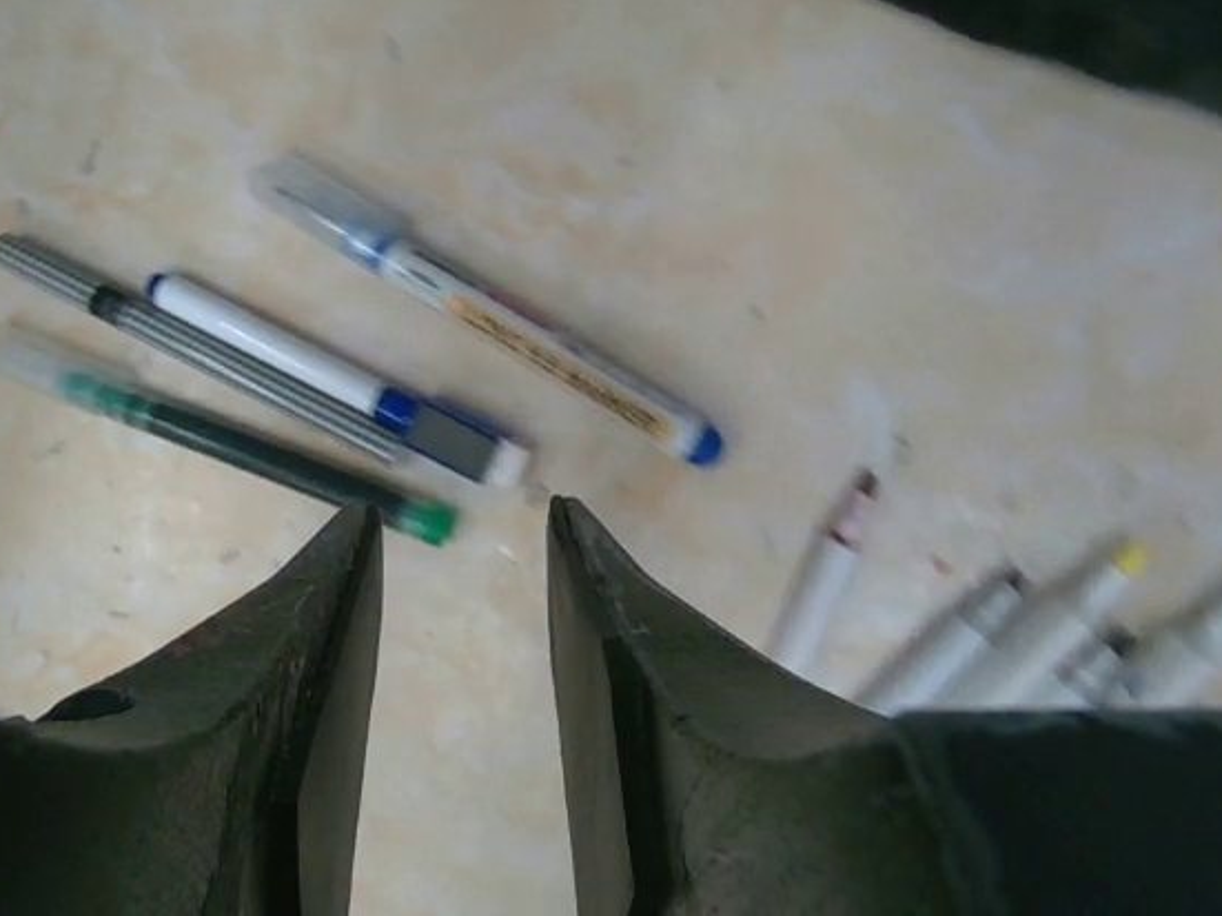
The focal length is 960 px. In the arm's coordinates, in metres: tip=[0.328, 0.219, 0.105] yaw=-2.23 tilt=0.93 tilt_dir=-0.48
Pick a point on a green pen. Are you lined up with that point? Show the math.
Green pen: pixel (43, 362)
Going straight down, the gripper lands at: (553, 490)
Offset right in the picture ≈ -0.144 m
Offset up in the picture ≈ 0.033 m
Picture right, in the arm's axes = (cos(yaw), sin(yaw)) = (cos(-2.23), sin(-2.23)) = (-0.612, -0.790)
Picture up, in the arm's axes = (-sin(yaw), cos(yaw)) = (0.790, -0.612)
Move = offset right * picture right + offset up * picture up = -0.144 * (-0.612, -0.790) + 0.033 * (0.790, -0.612) = (0.114, 0.094) m
Goal = tip + move = (0.328, 0.219) + (0.114, 0.094) = (0.442, 0.313) m
Distance to move = sqrt(0.114^2 + 0.094^2) = 0.148 m
Lined up (within 0.02 m)? 0.148 >= 0.02, so no
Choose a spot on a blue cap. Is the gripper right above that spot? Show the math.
Blue cap: pixel (708, 444)
Going straight down, the gripper lands at: (553, 490)
Offset right in the picture ≈ 0.037 m
Offset up in the picture ≈ 0.011 m
Picture right, in the arm's axes = (cos(yaw), sin(yaw)) = (cos(-2.23), sin(-2.23)) = (-0.612, -0.790)
Picture up, in the arm's axes = (-sin(yaw), cos(yaw)) = (0.790, -0.612)
Move = offset right * picture right + offset up * picture up = 0.037 * (-0.612, -0.790) + 0.011 * (0.790, -0.612) = (-0.014, -0.036) m
Goal = tip + move = (0.328, 0.219) + (-0.014, -0.036) = (0.314, 0.183) m
Distance to move = sqrt((-0.014)^2 + (-0.036)^2) = 0.039 m
Lined up (within 0.02 m)? 0.039 >= 0.02, so no
